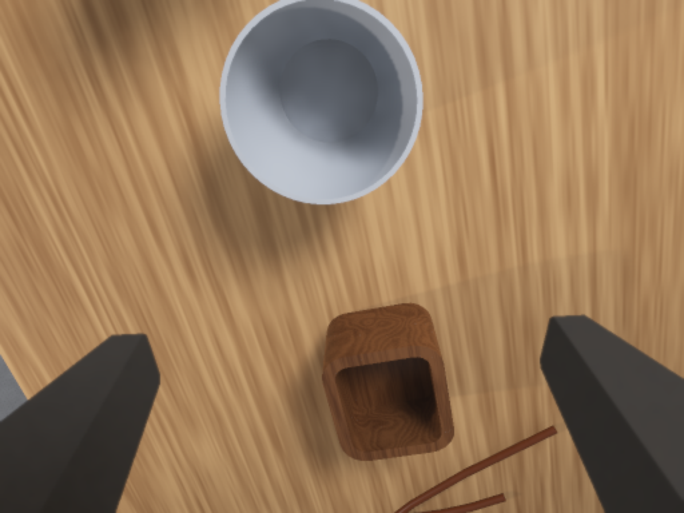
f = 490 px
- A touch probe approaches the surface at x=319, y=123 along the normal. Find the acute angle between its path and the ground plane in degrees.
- 90 degrees.
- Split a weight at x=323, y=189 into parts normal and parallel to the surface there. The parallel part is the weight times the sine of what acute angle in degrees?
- 81 degrees.
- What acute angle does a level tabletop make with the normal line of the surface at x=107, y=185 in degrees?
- 90 degrees.
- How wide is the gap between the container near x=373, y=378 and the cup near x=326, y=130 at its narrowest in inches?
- 3.5 inches.
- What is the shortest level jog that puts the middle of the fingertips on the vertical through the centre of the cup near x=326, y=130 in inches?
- 1.4 inches.
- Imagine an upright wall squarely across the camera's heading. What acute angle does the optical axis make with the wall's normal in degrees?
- 66 degrees.
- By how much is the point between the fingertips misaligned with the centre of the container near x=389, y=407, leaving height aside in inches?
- 5.0 inches.
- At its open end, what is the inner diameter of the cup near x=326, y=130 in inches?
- 2.9 inches.
